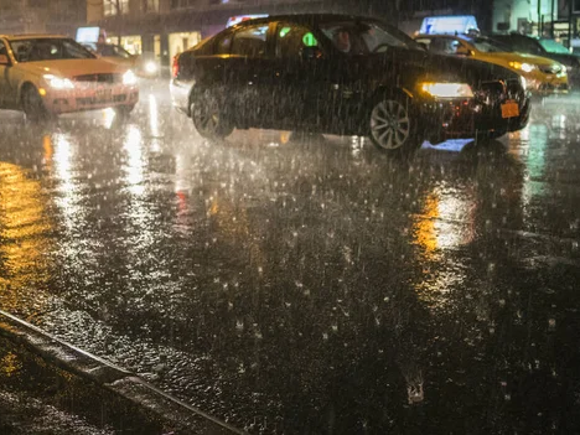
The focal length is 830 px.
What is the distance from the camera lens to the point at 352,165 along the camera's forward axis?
972 centimetres

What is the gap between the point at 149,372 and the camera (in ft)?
12.1

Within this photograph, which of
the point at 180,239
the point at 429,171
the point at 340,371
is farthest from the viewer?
the point at 429,171

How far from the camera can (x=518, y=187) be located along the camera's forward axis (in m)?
8.08

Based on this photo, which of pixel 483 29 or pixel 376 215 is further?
pixel 483 29

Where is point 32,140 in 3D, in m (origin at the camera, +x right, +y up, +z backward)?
(-4.01, 1.20, -12.87)

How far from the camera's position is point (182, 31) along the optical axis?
160 feet

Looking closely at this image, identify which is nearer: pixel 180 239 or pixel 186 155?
pixel 180 239

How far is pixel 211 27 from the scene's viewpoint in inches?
1825

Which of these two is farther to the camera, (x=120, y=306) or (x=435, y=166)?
(x=435, y=166)

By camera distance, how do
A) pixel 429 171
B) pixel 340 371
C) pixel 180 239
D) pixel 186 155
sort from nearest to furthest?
pixel 340 371, pixel 180 239, pixel 429 171, pixel 186 155

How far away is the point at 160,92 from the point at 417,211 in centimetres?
2199

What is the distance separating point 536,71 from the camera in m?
19.9

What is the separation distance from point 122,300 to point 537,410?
2495 mm

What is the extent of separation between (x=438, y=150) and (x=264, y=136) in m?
3.26

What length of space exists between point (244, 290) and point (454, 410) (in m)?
1.89

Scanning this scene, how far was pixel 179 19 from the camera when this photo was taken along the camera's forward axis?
4894cm

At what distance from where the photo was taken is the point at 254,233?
6333 millimetres

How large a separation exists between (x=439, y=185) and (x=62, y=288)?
441 cm

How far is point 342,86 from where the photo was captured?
1037 cm

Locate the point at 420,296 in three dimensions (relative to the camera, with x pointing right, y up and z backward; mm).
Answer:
(749, -454, -4723)

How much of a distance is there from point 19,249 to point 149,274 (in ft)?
4.09

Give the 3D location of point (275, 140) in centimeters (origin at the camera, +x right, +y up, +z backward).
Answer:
(-22, 118, -1262)
